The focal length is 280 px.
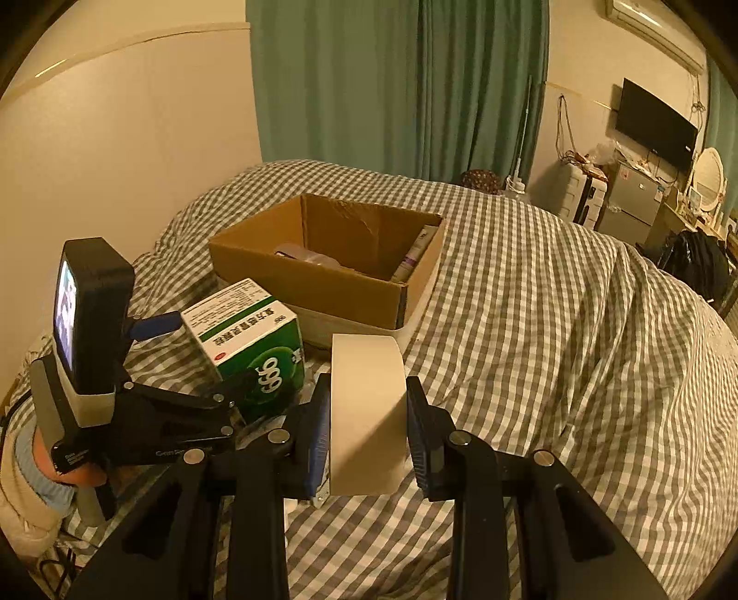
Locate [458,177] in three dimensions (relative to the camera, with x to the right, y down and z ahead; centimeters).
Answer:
(73.4, -108.6, 207.0)

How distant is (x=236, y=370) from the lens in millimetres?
193

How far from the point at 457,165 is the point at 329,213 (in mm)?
2076

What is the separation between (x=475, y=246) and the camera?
0.448 meters

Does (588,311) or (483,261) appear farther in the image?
(483,261)

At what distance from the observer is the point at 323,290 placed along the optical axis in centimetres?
23.0

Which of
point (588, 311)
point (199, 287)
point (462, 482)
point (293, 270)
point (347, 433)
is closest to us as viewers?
point (462, 482)

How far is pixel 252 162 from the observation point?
2.383ft

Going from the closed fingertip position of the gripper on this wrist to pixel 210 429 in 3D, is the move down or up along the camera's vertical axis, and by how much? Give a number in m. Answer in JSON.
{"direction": "down", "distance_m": 0.032}

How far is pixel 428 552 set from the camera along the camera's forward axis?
0.173 m

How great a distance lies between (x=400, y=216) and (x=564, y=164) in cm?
181.9

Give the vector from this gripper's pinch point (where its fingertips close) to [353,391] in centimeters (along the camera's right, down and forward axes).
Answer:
(-0.7, -0.6, -2.6)

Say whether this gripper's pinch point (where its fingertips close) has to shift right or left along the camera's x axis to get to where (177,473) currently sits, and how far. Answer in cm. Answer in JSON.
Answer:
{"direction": "left", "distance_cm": 5.1}

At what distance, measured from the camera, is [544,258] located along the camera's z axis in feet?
1.389

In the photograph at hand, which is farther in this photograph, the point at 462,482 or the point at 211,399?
the point at 211,399

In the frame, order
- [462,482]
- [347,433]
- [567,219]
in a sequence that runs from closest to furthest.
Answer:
[462,482] → [347,433] → [567,219]

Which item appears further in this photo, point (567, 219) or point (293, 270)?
point (567, 219)

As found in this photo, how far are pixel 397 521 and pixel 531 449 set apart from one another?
0.151 meters

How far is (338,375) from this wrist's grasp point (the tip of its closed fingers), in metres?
0.028

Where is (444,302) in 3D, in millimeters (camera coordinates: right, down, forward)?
(103, -10, 377)

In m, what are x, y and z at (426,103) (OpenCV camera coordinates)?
(0.431, -1.535, 1.678)

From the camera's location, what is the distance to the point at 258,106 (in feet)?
2.179

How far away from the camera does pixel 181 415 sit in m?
0.132

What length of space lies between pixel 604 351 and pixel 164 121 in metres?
0.923

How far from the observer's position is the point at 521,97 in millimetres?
1391

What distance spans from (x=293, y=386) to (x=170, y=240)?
1.603ft

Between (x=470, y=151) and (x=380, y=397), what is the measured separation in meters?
2.327
